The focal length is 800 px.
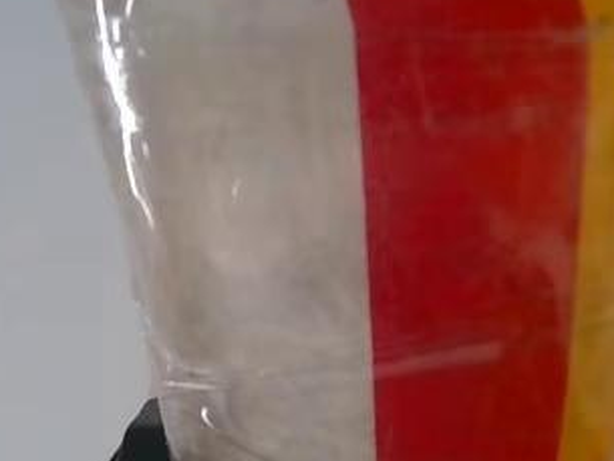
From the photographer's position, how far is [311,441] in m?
0.059

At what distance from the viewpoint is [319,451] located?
59mm

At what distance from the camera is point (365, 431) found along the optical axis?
0.058 m

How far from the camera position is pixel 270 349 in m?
0.060

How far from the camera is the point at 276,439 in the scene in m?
0.060

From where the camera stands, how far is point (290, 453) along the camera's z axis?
60mm

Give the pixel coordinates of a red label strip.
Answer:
(457, 333)
